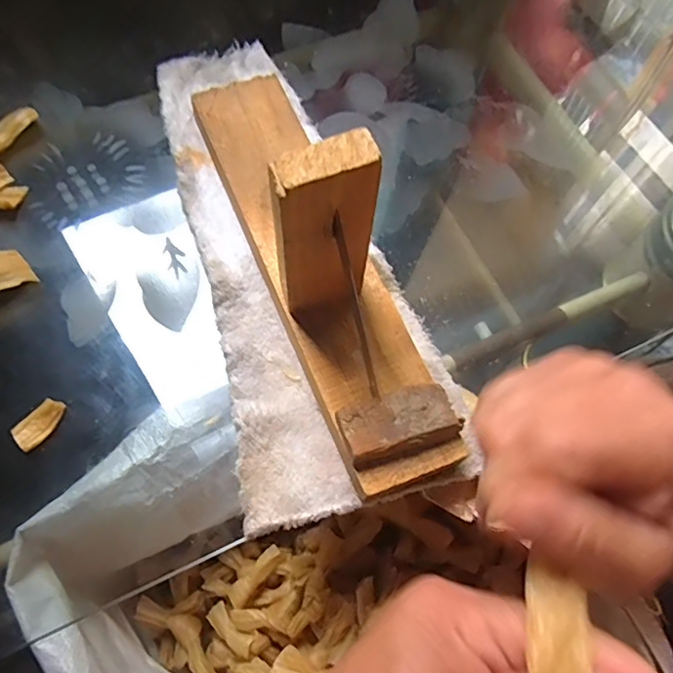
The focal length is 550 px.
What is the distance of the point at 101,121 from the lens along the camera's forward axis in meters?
0.38

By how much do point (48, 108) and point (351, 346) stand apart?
0.904 ft

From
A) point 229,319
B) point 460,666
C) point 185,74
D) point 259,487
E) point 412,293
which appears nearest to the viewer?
point 460,666

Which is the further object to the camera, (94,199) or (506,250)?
(506,250)

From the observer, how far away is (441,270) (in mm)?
755

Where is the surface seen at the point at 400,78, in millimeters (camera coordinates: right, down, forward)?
(45, -184, 422)

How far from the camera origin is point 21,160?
1.185 ft

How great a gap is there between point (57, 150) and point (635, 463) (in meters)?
0.38

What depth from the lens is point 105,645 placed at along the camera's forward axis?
352mm

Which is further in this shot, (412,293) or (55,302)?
(412,293)

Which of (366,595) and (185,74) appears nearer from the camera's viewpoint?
(366,595)

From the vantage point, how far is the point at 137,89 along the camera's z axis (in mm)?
402

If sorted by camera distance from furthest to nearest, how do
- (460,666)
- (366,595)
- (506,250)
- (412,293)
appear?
(506,250)
(412,293)
(366,595)
(460,666)

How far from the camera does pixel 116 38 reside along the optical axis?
1.391 feet

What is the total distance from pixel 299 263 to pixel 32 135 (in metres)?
0.24

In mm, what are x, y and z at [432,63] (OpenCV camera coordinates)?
(68, -198, 431)

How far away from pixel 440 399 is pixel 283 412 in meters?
0.08

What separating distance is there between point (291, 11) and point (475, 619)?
1.441 ft

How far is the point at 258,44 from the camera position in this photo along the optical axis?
1.355ft

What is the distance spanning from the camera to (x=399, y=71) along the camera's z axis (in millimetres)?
424

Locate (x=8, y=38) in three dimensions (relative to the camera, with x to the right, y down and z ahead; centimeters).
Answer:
(-24.0, -21.6, 40.9)

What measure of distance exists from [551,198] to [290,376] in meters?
0.65

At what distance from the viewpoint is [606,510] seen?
6.88 inches
